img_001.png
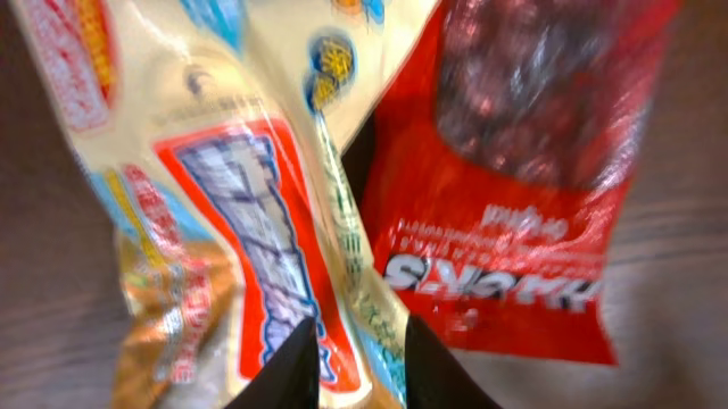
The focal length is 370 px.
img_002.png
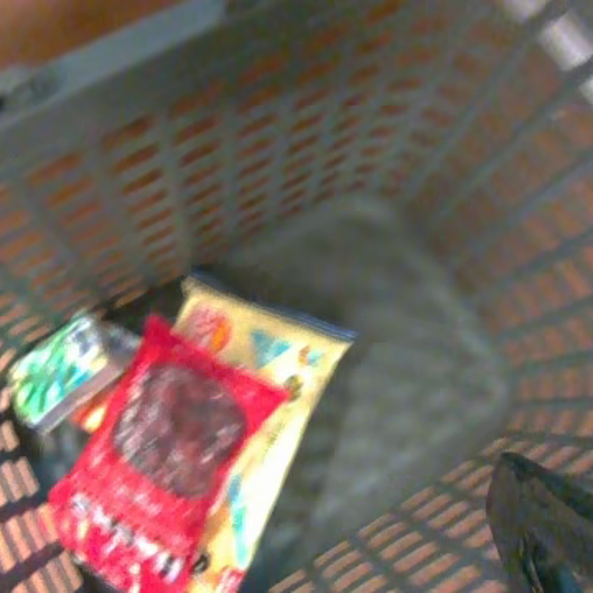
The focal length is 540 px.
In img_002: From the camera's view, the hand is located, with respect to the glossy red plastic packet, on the right.
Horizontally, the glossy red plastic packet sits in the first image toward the right.
